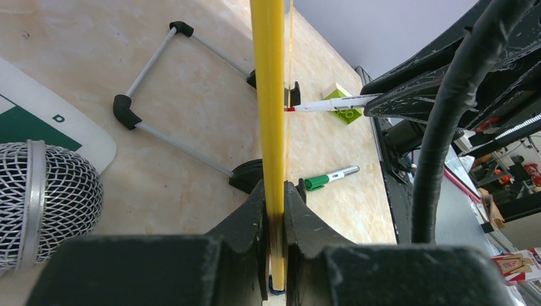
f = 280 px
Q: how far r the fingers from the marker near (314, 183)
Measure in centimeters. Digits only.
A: 15.8
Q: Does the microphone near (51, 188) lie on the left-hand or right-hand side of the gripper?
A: left
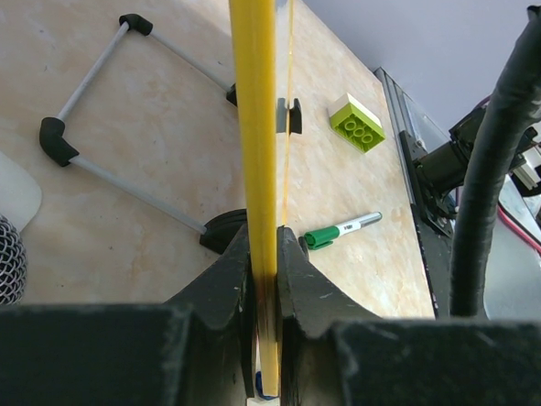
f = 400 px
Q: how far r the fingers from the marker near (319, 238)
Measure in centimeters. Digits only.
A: 16.2
